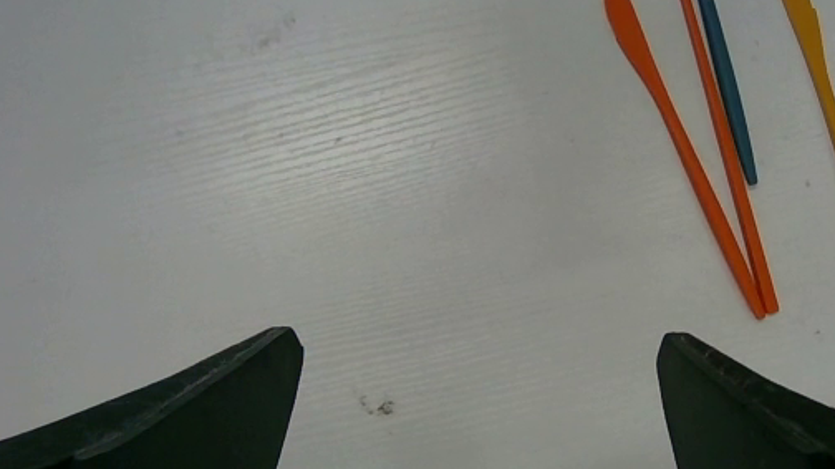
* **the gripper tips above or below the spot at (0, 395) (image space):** Above
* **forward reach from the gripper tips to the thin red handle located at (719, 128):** 17.0 cm
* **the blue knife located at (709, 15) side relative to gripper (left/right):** Right
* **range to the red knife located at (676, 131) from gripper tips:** 20.2 cm
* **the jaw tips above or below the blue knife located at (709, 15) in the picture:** Below
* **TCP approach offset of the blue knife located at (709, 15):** 21.4 cm
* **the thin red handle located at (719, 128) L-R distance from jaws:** Right by 11.0 cm
